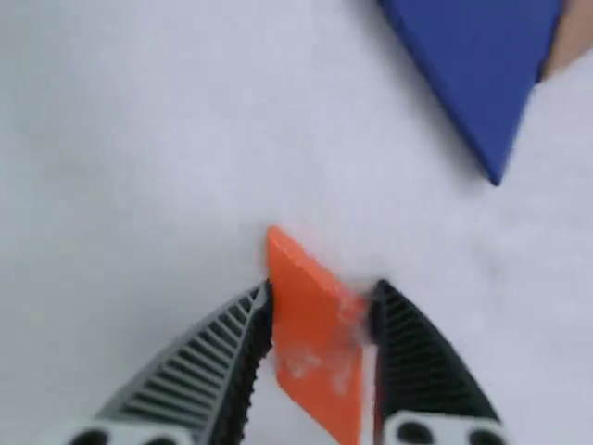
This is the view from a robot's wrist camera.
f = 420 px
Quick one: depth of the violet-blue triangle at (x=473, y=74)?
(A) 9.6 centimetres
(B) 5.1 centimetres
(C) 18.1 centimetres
A
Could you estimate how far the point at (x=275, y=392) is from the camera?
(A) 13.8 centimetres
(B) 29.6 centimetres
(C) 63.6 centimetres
A
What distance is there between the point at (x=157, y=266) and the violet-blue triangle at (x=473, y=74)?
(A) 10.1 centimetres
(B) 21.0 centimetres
A
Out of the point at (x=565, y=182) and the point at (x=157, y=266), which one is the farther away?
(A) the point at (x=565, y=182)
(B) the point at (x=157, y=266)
B
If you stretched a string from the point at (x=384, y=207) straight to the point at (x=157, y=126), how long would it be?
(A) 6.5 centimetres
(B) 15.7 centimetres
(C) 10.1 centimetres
A
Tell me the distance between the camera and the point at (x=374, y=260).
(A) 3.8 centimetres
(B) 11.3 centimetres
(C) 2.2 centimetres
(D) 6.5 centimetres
B
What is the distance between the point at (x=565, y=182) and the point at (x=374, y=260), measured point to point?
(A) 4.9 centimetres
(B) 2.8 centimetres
A
